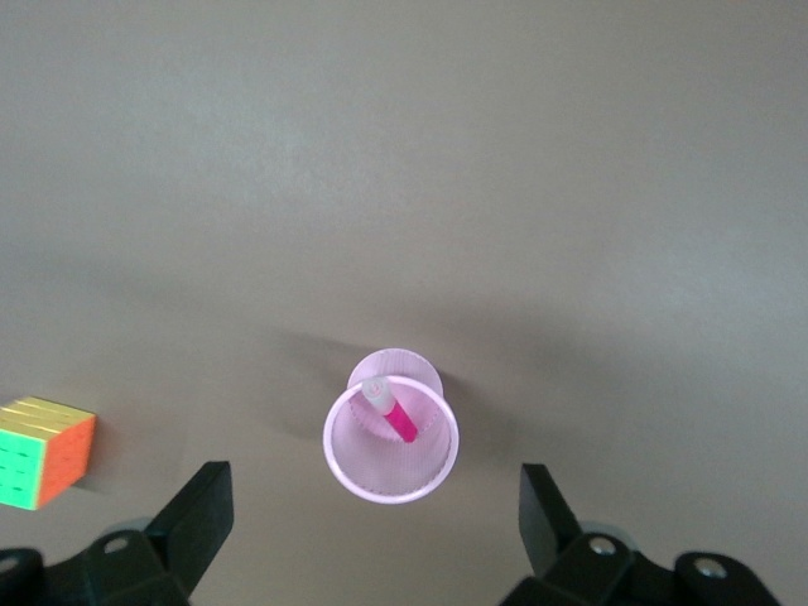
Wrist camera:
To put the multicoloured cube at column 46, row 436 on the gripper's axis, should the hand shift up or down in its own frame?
down
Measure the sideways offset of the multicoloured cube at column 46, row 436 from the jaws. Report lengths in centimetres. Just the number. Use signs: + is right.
-27.2
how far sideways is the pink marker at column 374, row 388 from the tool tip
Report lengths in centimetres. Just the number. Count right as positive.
-1.2
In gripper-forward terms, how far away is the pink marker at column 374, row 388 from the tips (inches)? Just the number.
6.2
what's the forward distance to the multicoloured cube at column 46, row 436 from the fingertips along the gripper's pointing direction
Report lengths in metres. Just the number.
0.209
